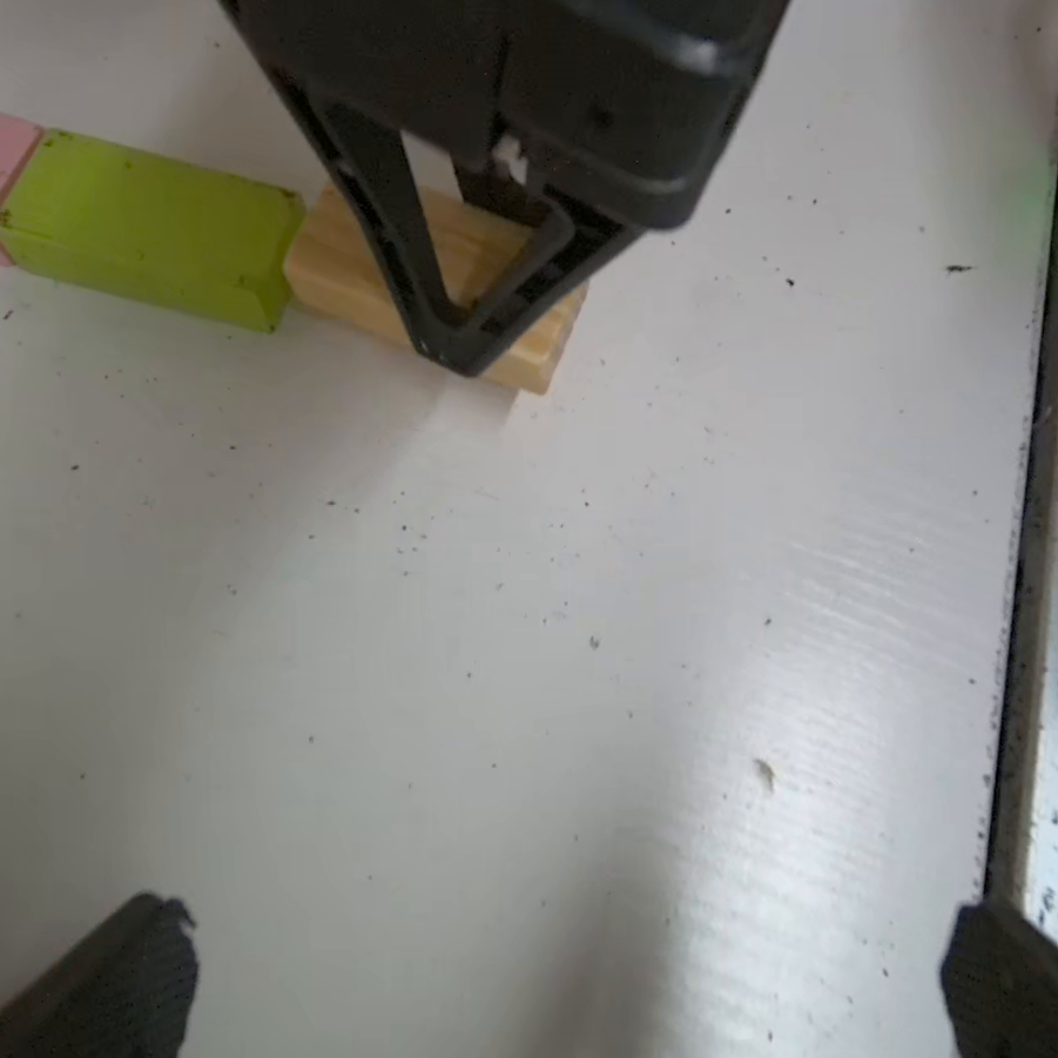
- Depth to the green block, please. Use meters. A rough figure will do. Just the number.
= 0.18
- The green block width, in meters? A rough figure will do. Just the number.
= 0.03
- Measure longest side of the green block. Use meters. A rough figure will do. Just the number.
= 0.06
